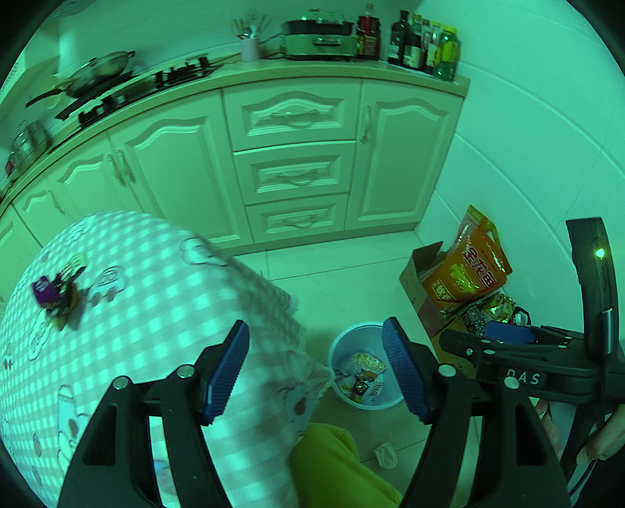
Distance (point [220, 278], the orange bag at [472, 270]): 0.814 m
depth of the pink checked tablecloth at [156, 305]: 0.172 m
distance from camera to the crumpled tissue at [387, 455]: 0.567 m
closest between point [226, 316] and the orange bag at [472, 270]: point [226, 316]
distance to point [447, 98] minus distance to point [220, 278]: 0.405 m
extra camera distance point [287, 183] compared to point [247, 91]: 0.290 m
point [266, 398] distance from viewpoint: 0.142 m
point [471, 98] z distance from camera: 0.564 m
